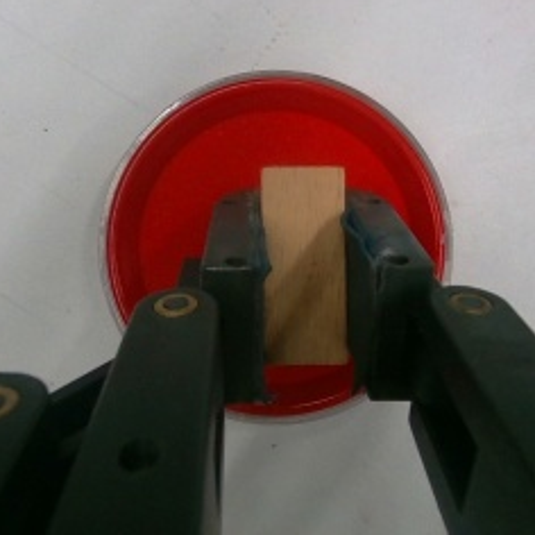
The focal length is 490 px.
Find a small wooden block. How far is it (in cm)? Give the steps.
Location: (302, 189)
Endpoints: (302, 167), (306, 362)
Span in pixels = sqrt((306 - 302)**2 + (362 - 167)**2) = 195 px
Real span ~ 3.9 cm
Depth = focal length * real span / span in pixels = 490 * 3.9 / 195 = 9.8 cm
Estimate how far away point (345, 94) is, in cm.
11.2
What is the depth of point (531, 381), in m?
0.060
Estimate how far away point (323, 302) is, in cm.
9.9
